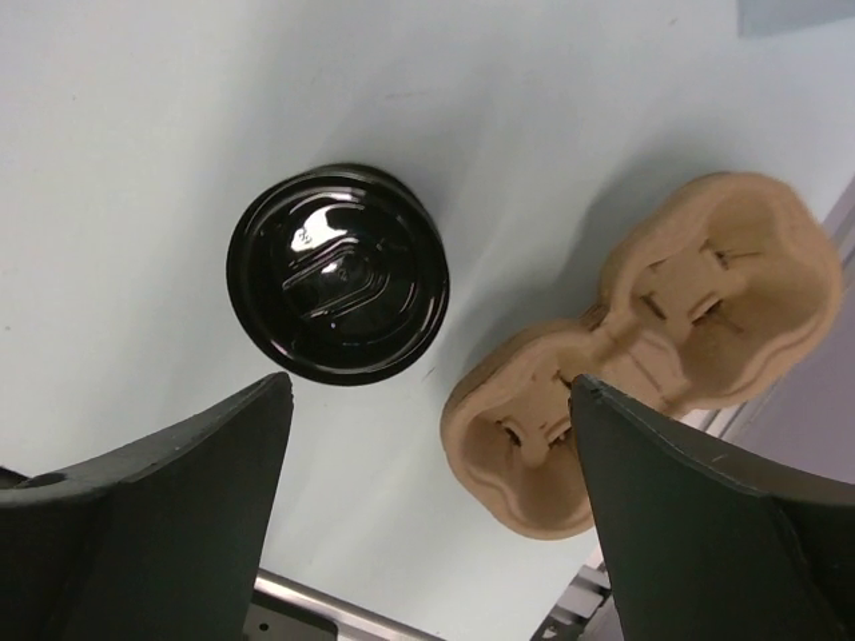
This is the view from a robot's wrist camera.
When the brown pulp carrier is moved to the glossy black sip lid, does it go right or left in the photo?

left

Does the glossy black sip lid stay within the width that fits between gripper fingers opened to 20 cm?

yep

